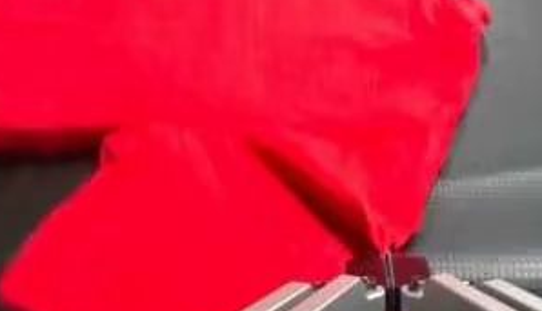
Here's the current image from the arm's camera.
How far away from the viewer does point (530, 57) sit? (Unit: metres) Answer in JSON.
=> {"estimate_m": 0.329}
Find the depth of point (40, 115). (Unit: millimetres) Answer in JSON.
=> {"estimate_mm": 311}
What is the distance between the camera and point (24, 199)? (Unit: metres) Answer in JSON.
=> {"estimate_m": 0.292}
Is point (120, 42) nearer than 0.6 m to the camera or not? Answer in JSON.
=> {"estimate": true}
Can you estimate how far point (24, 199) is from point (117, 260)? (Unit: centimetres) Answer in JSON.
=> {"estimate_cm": 7.7}
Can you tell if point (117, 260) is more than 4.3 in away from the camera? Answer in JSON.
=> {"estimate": true}
